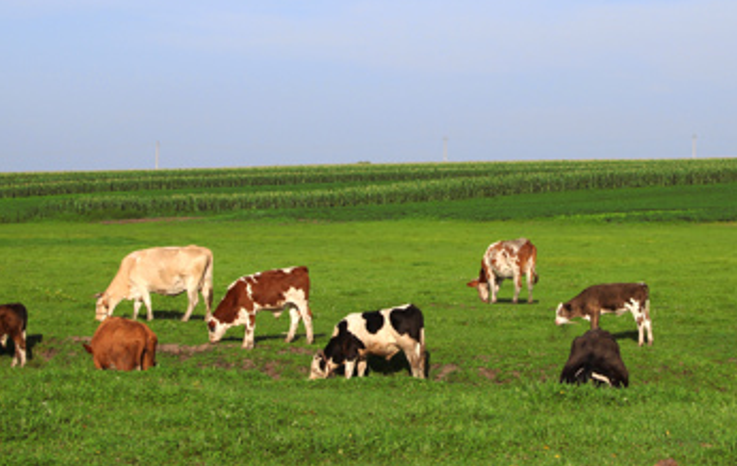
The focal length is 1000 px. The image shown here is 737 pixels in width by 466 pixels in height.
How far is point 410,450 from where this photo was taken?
519 inches

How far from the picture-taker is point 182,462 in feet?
42.2

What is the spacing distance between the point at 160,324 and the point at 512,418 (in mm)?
12980

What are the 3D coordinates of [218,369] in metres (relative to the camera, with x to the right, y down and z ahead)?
(-2.96, 2.69, 20.01)

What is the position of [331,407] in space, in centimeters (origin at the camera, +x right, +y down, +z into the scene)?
(-58, 276, 1596)

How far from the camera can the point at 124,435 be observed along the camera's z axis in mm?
13910

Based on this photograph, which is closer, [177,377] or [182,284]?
[177,377]

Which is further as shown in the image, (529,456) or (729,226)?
(729,226)

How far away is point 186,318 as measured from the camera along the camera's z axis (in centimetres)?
2657

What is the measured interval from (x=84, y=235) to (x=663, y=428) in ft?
163

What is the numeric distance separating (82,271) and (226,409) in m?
25.5

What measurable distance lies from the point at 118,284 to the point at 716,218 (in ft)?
142

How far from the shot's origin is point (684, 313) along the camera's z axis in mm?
26154

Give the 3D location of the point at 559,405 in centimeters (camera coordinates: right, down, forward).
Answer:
(302, 273, 1582)

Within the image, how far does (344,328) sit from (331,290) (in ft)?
41.8

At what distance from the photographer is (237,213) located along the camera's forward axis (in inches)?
2934

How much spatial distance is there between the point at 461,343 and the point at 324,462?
981 cm

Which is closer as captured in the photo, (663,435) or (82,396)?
(663,435)

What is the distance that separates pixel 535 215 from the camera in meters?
65.7

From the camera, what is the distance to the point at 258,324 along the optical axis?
26.7 metres

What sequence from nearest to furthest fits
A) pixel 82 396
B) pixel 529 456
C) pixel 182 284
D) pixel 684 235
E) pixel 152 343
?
pixel 529 456, pixel 82 396, pixel 152 343, pixel 182 284, pixel 684 235

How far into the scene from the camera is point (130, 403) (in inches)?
621

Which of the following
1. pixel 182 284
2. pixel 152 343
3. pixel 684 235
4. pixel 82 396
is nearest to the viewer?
pixel 82 396
